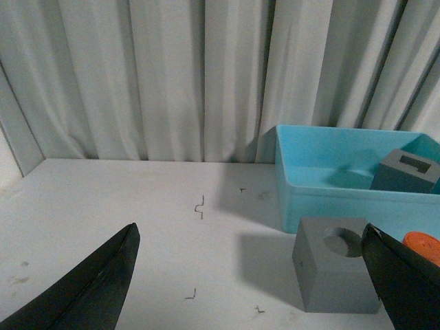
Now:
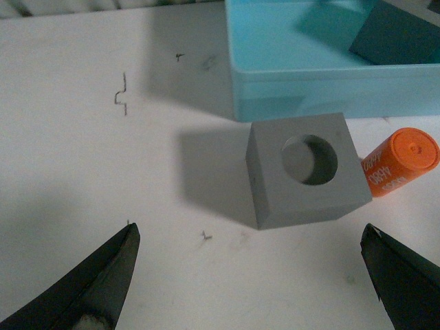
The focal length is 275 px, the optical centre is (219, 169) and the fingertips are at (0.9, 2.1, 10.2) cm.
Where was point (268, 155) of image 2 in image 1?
[313, 235]
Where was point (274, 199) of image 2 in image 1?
[319, 261]
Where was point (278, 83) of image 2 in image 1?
[317, 198]
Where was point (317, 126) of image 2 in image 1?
[348, 223]
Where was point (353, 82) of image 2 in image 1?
[373, 203]
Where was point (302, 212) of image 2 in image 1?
[342, 272]
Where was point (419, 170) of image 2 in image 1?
[433, 258]
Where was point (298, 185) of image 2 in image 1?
[337, 255]
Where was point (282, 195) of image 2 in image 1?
[325, 259]
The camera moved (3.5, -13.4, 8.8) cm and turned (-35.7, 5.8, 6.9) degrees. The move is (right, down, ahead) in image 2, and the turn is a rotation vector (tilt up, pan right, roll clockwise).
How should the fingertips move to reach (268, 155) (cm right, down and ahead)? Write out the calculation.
Match in image 1: (313, 235)
Lens distortion: small
With the camera's turn undone = (313, 235) rotated by (35.7, -5.8, -6.9) degrees = (283, 47)
Shift in y = 47 − 155 = -108 px
Pixels from centre = 47 − 169 = -122 px
Depth = (focal length × move down − pixels from centre × move ahead) / shift = (275 × (-13.4) − (-122) × 8.8) / (-108) = (-3685 − (-1073.6)) / (-108) = -2611.4 / (-108) = 24.2 cm
Right of the camera = (x − centre x) × depth / focal length = (268 − 219) × 24.2 / 275 = 4.3 cm
Down from the camera = (y − centre y) × depth / focal length = (155 − 169) × 24.2 / 275 = -1.2 cm
Offset = (right, down, depth) − fingertips = (4.3, -1.2, 24.2) − (0.9, 2.1, 10.2) = (3.4, -3.3, 14.0) cm
If I closed now, would that point be between the fingertips? no
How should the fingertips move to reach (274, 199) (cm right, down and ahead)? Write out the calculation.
Match in image 1: (319, 261)
Lens distortion: small
With the camera's turn undone = (319, 261) rotated by (35.7, -5.8, -6.9) degrees = (288, 73)
Shift in y = 73 − 199 = -126 px
Pixels from centre = 73 − 169 = -96 px
Depth = (focal length × move down − pixels from centre × move ahead) / shift = (275 × (-13.4) − (-96) × 8.8) / (-126) = (-3685 − (-844.8)) / (-126) = -2840.2 / (-126) = 22.5 cm
Right of the camera = (x − centre x) × depth / focal length = (274 − 219) × 22.5 / 275 = 4.5 cm
Down from the camera = (y − centre y) × depth / focal length = (199 − 169) × 22.5 / 275 = 2.5 cm
Offset = (right, down, depth) − fingertips = (4.5, 2.5, 22.5) − (0.9, 2.1, 10.2) = (3.6, 0.4, 12.3) cm
If I closed now, would that point be between the fingertips? no
